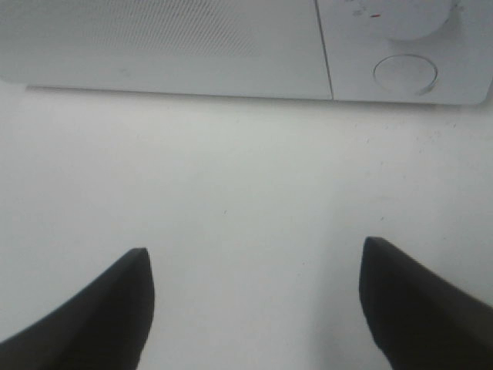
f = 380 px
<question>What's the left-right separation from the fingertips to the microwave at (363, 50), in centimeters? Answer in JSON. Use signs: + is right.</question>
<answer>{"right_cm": 7.1}</answer>
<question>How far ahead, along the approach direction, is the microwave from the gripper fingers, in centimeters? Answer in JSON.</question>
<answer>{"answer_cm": 13.1}</answer>
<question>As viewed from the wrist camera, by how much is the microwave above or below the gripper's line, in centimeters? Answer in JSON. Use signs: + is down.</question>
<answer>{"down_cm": -5.7}</answer>
